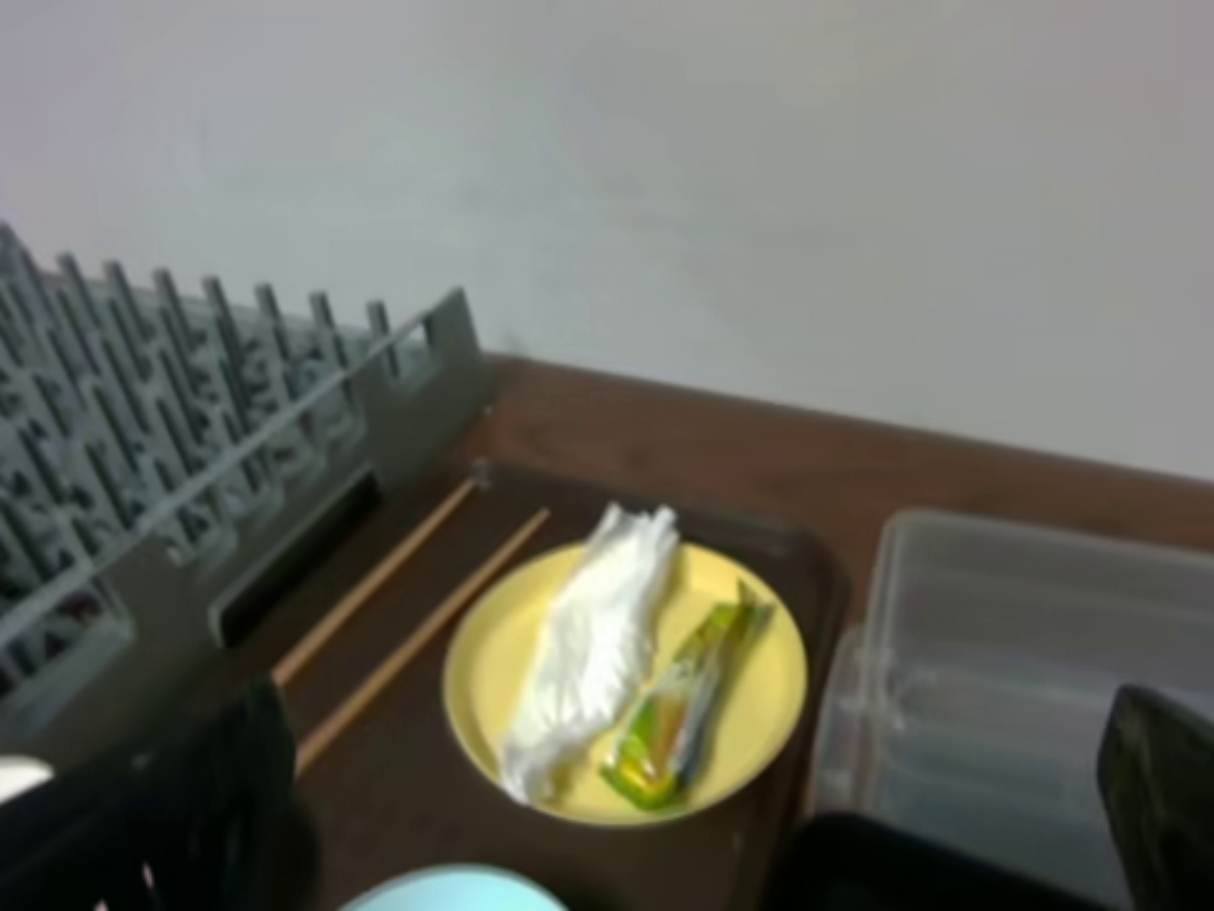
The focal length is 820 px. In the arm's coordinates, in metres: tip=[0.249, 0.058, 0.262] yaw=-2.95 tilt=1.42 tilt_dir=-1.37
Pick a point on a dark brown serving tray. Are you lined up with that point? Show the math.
Dark brown serving tray: at (403, 808)
Going straight down, the gripper lands: below the picture
Offset right in the picture ≈ -0.142 m
Offset up in the picture ≈ 0.166 m
Picture right, in the arm's axes = (cos(yaw), sin(yaw)) = (cos(-2.95), sin(-2.95)) = (-0.982, -0.190)
Picture up, in the arm's axes = (-sin(yaw), cos(yaw)) = (0.190, -0.982)
Move = offset right * picture right + offset up * picture up = -0.142 * (-0.982, -0.190) + 0.166 * (0.190, -0.982) = (0.171, -0.136) m
Goal = tip + move = (0.249, 0.058) + (0.171, -0.136) = (0.420, -0.078) m
Distance to move = sqrt(0.171^2 + (-0.136)^2) = 0.218 m
Lined up (within 0.02 m)? 0.218 >= 0.02, so no
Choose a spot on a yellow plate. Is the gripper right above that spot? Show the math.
Yellow plate: at (494, 644)
Going straight down, the gripper lands: below the picture
Offset right in the picture ≈ -0.116 m
Offset up in the picture ≈ 0.261 m
Picture right, in the arm's axes = (cos(yaw), sin(yaw)) = (cos(-2.95), sin(-2.95)) = (-0.982, -0.190)
Picture up, in the arm's axes = (-sin(yaw), cos(yaw)) = (0.190, -0.982)
Move = offset right * picture right + offset up * picture up = -0.116 * (-0.982, -0.190) + 0.261 * (0.190, -0.982) = (0.164, -0.234) m
Goal = tip + move = (0.249, 0.058) + (0.164, -0.234) = (0.413, -0.176) m
Distance to move = sqrt(0.164^2 + (-0.234)^2) = 0.286 m
Lined up (within 0.02 m)? 0.286 >= 0.02, so no
